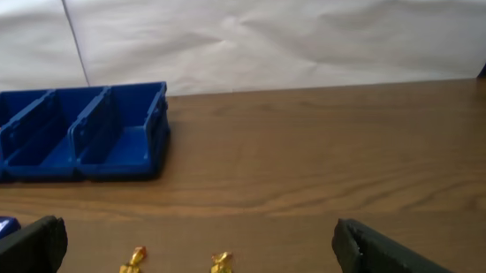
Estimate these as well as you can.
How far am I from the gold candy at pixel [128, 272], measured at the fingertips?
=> Around 207 millimetres.
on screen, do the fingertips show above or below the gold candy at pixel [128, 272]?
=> Above.
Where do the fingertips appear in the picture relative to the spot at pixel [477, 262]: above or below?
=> Above.
